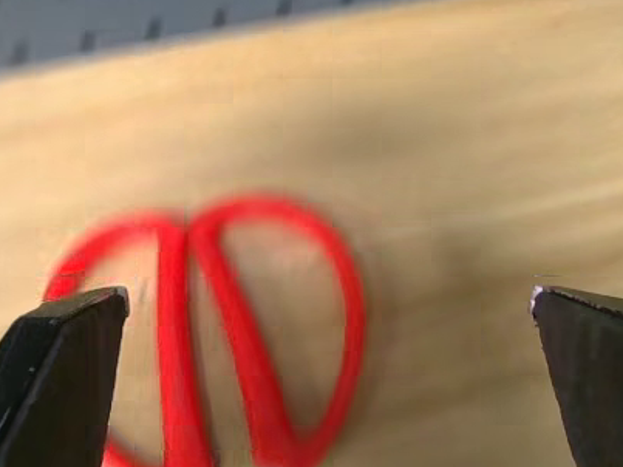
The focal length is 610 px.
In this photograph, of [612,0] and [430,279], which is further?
[612,0]

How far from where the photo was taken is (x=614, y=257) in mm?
180

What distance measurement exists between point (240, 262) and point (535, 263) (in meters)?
0.084

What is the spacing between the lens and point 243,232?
6.92 inches

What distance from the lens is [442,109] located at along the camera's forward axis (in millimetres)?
205

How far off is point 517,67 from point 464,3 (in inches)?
1.35

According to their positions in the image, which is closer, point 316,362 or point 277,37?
point 316,362

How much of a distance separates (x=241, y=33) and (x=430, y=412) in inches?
5.70

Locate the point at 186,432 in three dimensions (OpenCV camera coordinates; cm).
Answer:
(-3.0, 4.8, 14.4)

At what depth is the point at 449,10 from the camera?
22.9cm

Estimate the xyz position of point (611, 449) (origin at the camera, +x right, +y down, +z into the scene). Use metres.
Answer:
(0.041, 0.029, 0.083)

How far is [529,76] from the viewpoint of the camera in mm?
214

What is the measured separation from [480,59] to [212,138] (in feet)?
0.321

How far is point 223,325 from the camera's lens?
0.159 metres

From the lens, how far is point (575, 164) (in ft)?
0.643

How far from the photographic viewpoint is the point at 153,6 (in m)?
0.204

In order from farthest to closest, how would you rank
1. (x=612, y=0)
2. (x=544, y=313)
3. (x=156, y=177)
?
(x=612, y=0)
(x=156, y=177)
(x=544, y=313)

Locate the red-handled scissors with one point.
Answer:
(252, 376)
